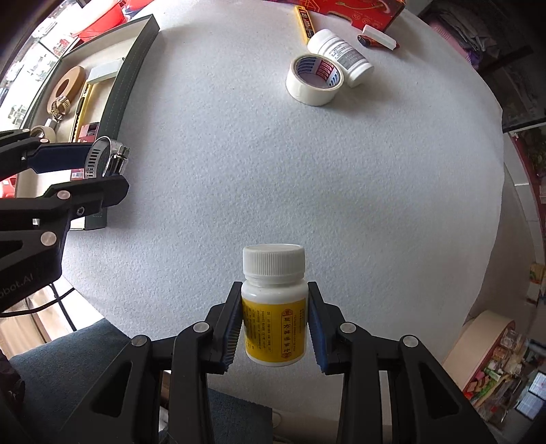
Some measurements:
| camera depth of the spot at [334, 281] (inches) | 7.6 |
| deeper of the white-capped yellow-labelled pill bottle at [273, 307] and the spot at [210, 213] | spot at [210, 213] |
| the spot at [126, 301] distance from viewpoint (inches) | 6.9 |
